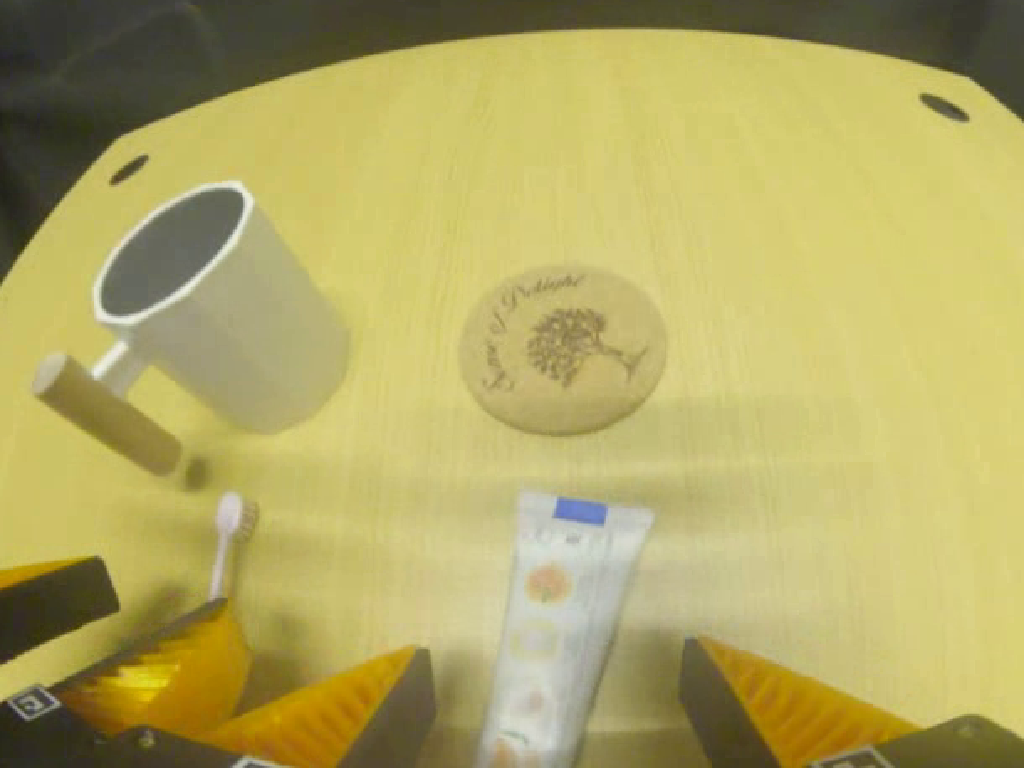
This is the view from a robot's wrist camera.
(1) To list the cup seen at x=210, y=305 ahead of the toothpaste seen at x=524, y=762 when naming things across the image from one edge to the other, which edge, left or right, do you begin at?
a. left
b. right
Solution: a
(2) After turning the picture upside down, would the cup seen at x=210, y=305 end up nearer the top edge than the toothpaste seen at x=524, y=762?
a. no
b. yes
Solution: a
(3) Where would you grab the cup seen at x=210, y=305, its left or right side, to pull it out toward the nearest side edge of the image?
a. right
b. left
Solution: b
